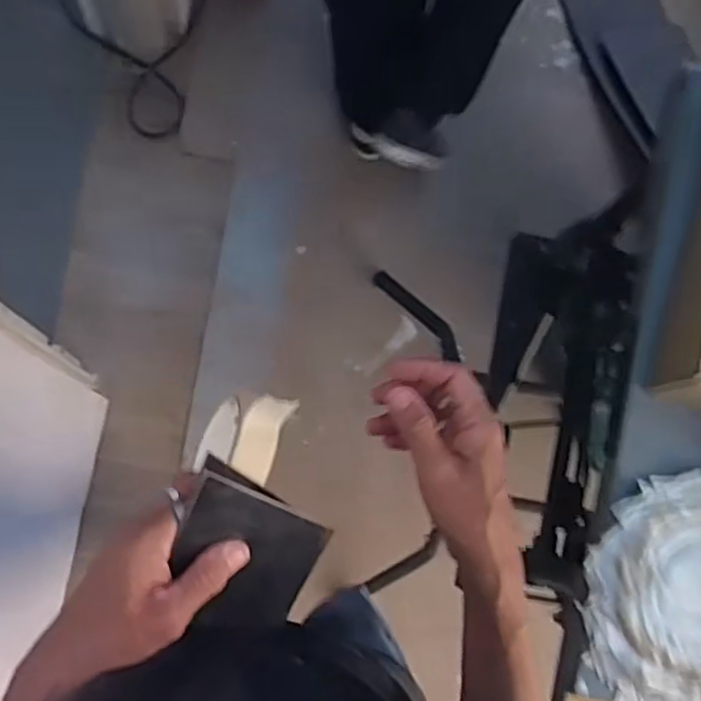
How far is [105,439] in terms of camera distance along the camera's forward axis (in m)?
1.428

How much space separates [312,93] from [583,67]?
0.593 metres

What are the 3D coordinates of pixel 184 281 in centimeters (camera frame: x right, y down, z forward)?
(-36.5, -12.9, 151.8)

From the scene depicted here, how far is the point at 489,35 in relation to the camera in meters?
1.288

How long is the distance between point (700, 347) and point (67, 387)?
3.083 ft

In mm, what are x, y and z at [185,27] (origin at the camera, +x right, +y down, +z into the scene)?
(-369, -669, 1641)

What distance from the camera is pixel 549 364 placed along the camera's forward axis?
1013 mm

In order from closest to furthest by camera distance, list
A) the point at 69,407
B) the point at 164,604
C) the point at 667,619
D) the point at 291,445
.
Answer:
the point at 164,604 < the point at 667,619 < the point at 69,407 < the point at 291,445

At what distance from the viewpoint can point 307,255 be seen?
1.557 meters

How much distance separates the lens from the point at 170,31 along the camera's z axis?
1.620 meters

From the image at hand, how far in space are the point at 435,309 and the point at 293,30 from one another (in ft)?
2.258

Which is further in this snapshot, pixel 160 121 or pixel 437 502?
pixel 160 121

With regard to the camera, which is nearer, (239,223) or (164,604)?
(164,604)

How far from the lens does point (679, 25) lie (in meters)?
1.729

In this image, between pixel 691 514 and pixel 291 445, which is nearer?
pixel 691 514

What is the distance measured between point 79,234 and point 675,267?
1232 mm

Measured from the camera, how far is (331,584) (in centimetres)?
139.6

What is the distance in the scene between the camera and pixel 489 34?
1286mm

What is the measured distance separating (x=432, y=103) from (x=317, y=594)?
96.1 cm

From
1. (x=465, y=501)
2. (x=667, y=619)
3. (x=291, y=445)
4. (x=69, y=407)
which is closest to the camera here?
(x=465, y=501)

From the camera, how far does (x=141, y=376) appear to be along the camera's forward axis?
147.3 cm

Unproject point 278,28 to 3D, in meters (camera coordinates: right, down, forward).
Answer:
(-0.168, -0.666, 1.657)

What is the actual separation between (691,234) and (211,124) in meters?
1.179
